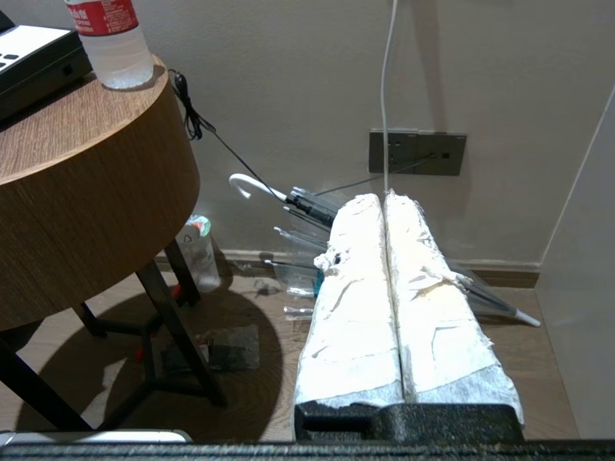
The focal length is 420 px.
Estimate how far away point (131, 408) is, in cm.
77.5
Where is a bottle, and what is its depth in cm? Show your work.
Pixel: (111, 37)
Opposite edges: (84, 49), (139, 27)
Size in pixels = √((139 - 84)² + (49 - 27)²) = 59 px
True size ≈ 6.4 cm
Distance = focal length · true size / size in pixels = 420 · 6.4 / 59 = 45.6 cm
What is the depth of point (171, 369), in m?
0.85
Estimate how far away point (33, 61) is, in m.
0.44
